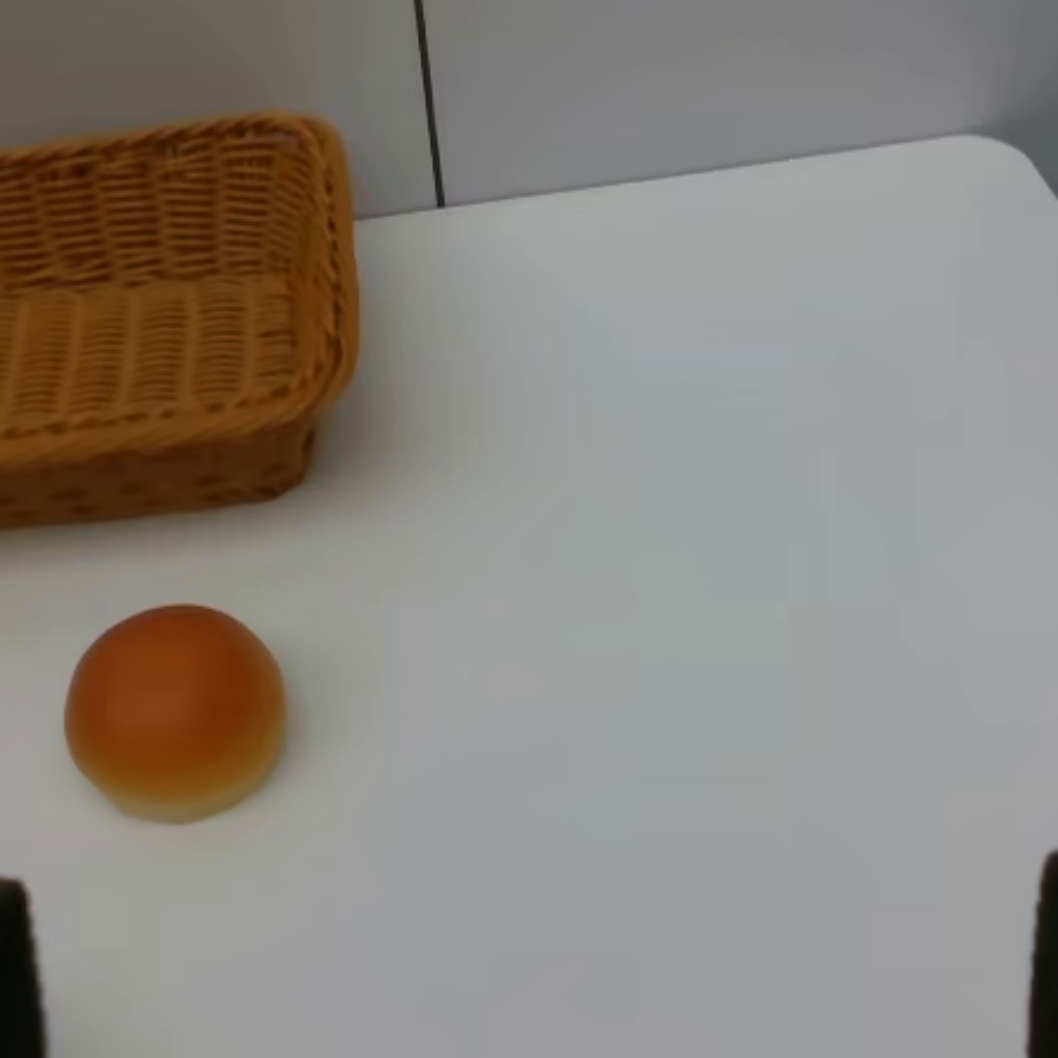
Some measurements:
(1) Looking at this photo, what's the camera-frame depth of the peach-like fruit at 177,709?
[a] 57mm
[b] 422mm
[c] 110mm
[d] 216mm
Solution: b
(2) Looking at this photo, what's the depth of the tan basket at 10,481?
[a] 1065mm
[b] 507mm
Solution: b
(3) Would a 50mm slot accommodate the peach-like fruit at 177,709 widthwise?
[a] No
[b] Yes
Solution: a
